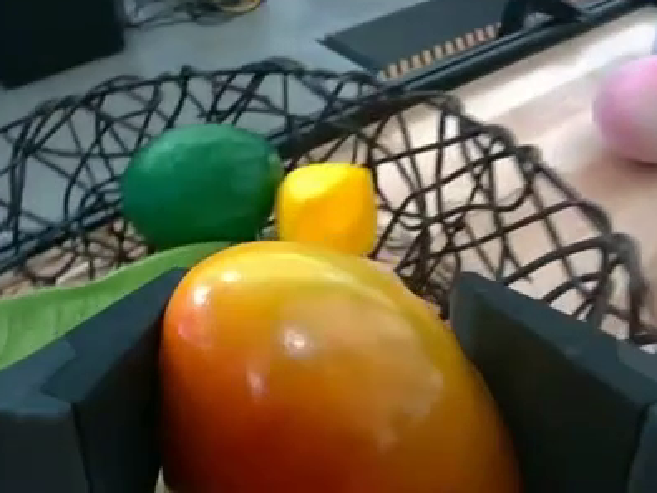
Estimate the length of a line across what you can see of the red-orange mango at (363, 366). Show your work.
Actual span ≈ 4.8 cm
Endpoints: (161, 366), (473, 366)
Apparent span = 473 - 161 = 312 px
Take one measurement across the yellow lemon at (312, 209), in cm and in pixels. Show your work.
Actual span ≈ 4.9 cm
Endpoints: (276, 209), (377, 209)
Apparent span = 377 - 276 = 101 px
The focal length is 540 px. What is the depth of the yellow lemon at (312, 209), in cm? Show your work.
Depth = focal length · actual span / apparent span = 540 · 4.9 / 101 = 26.2 cm
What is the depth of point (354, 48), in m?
2.401
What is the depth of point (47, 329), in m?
0.200
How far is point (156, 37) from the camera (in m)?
2.721
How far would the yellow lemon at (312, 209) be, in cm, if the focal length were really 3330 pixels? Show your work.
Depth = focal length · actual span / apparent span = 3330 · 4.9 / 101 = 161.6 cm
